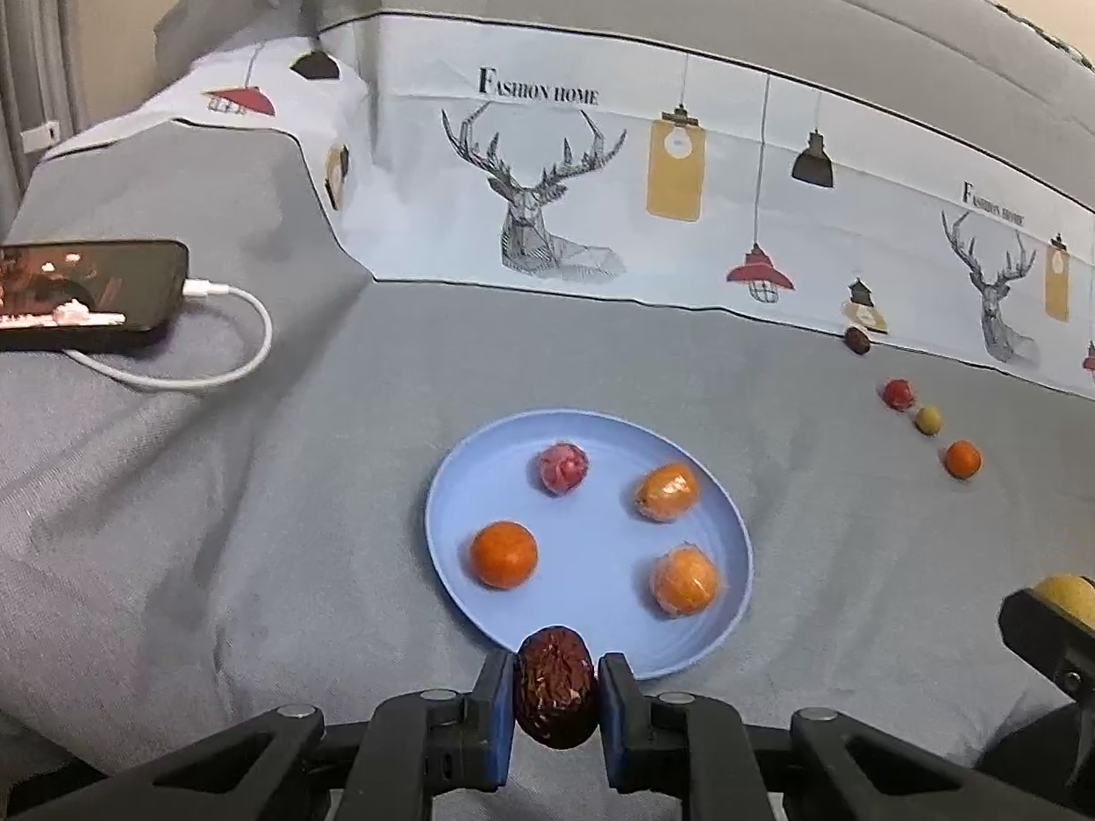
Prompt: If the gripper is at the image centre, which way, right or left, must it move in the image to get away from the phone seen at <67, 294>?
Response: Right.

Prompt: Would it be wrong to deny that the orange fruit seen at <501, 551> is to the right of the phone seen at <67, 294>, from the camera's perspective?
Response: Yes.

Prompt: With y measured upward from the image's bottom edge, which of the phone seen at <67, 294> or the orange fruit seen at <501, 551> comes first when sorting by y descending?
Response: The phone.

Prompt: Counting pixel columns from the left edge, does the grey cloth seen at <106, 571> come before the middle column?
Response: Yes.

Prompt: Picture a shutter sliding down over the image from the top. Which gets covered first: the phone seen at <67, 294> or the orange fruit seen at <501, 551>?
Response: The phone.

